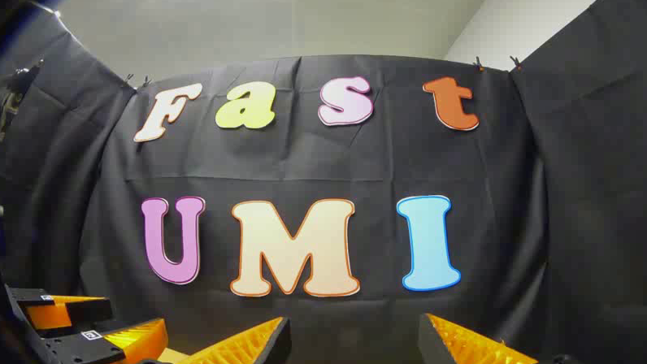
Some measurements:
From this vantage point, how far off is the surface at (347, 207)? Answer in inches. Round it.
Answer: 30 inches
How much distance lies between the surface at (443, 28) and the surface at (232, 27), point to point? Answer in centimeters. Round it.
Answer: 188 centimeters
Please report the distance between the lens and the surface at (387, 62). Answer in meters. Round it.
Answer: 0.97 meters
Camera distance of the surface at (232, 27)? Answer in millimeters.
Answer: 1886 millimeters
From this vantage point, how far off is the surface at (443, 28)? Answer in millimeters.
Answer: 1771 millimeters
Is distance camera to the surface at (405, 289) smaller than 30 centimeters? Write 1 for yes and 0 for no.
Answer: 0
